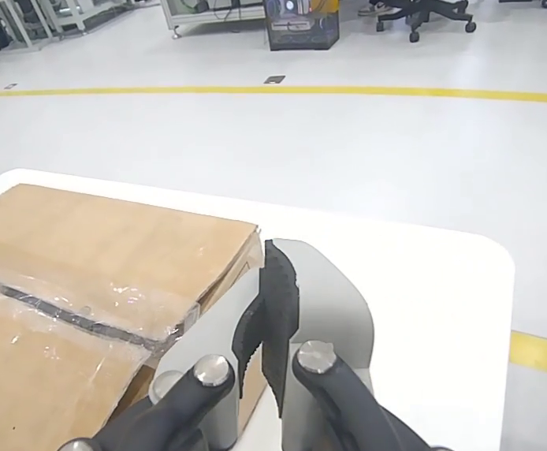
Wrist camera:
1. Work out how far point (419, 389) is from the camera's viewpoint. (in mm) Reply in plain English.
Looking through the camera, point (419, 389) is about 330 millimeters away.
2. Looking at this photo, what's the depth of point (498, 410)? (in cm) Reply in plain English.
From the lens, point (498, 410) is about 30.4 centimeters away.
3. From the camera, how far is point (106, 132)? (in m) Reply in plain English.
The distance between the lens and point (106, 132) is 2.404 meters.
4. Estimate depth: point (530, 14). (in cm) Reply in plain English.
The distance between the lens and point (530, 14) is 276.3 centimeters.
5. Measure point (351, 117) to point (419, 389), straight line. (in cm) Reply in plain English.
Measured point to point, point (351, 117) and point (419, 389) are 186.7 centimeters apart.
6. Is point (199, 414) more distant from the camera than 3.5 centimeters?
Yes
